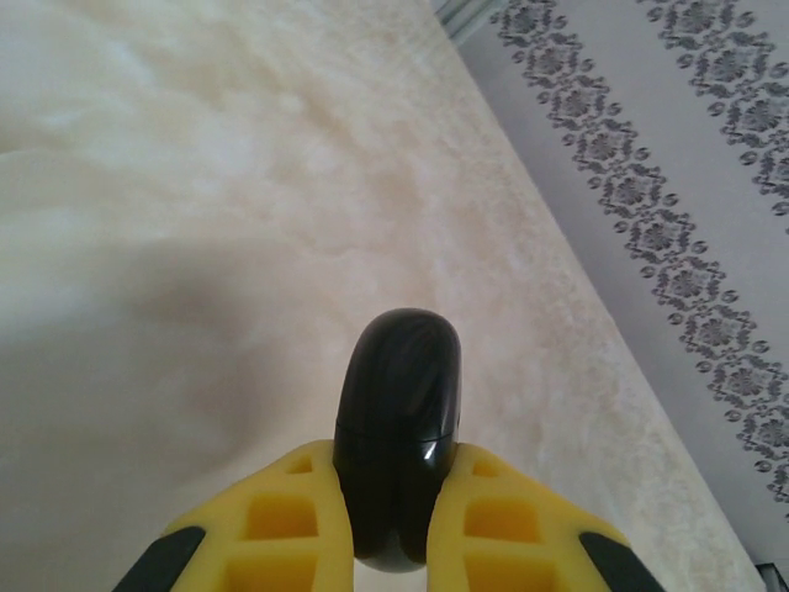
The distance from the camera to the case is 77 mm.
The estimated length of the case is 42 mm.
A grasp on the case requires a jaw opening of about 20 mm.
